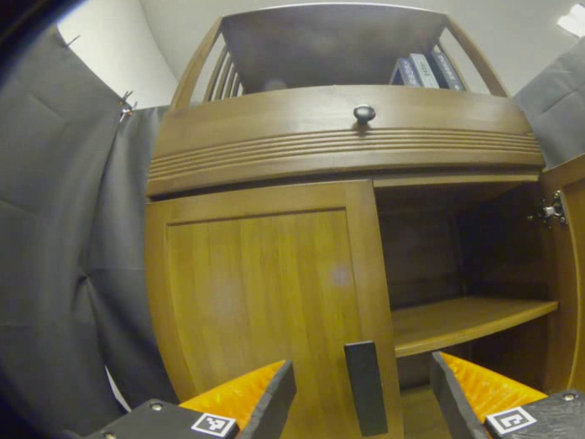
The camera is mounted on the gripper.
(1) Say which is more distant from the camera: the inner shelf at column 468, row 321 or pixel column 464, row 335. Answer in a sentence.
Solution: The inner shelf at column 468, row 321 is farther.
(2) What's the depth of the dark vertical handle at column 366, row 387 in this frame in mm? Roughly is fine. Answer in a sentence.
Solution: That's 232mm.
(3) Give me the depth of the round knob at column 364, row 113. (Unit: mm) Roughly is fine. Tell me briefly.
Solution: Depth: 310mm.
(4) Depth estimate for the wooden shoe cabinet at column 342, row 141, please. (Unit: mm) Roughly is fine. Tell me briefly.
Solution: Around 318mm.
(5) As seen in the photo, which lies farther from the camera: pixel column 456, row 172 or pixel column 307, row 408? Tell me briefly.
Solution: Pixel column 456, row 172, by depth.
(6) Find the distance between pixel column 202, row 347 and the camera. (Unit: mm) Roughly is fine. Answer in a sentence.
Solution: Its depth is about 282mm.
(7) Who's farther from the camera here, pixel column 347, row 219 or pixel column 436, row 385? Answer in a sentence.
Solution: I think pixel column 347, row 219.
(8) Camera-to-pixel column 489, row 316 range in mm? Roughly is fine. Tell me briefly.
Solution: About 292mm.
